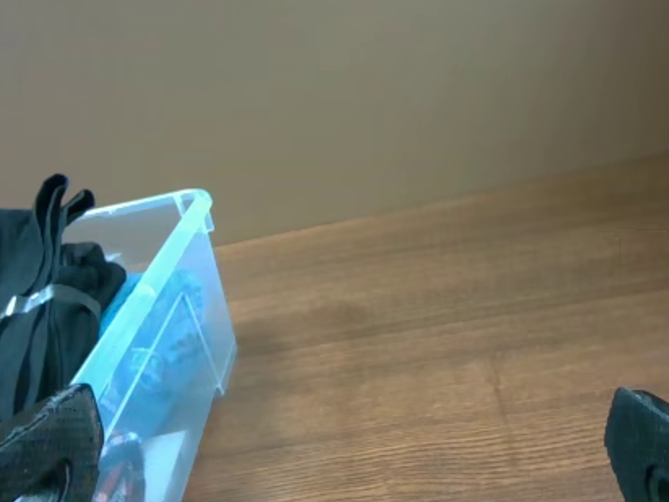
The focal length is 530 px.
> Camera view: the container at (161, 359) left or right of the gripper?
left
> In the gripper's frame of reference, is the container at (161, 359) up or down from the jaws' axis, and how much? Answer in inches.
down 5.2
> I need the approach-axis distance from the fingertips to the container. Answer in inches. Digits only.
6.9
